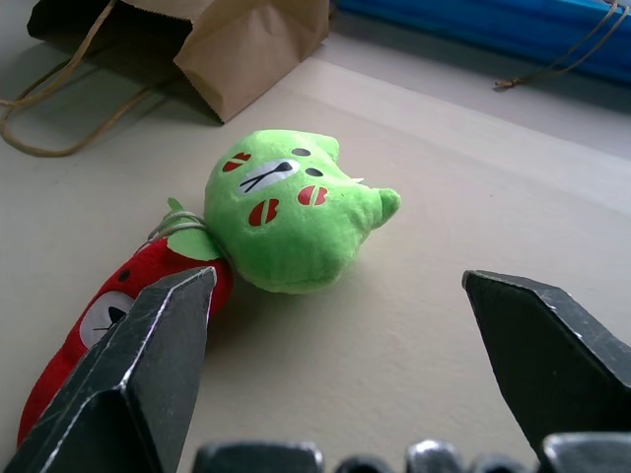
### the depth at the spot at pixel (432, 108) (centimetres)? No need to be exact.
29 centimetres.

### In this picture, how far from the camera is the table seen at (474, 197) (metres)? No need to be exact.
0.24 metres.

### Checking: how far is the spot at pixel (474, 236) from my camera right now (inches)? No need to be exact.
9 inches.

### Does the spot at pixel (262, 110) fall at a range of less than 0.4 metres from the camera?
Yep.

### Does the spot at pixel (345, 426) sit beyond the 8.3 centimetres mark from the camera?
Yep.

